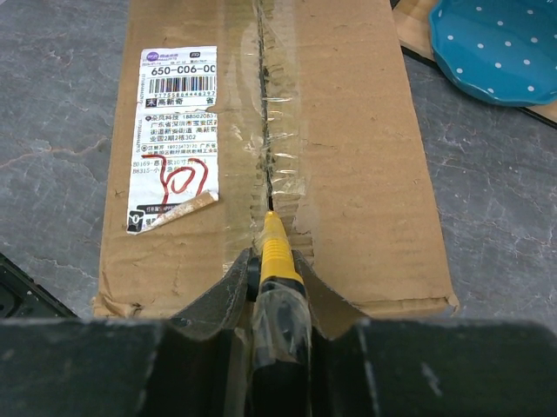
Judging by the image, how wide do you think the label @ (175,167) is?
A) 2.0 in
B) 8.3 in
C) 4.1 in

A

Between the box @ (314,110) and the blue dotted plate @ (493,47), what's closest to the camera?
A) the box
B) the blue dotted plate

A

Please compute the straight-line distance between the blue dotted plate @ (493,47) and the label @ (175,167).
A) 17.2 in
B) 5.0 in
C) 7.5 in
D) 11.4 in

A

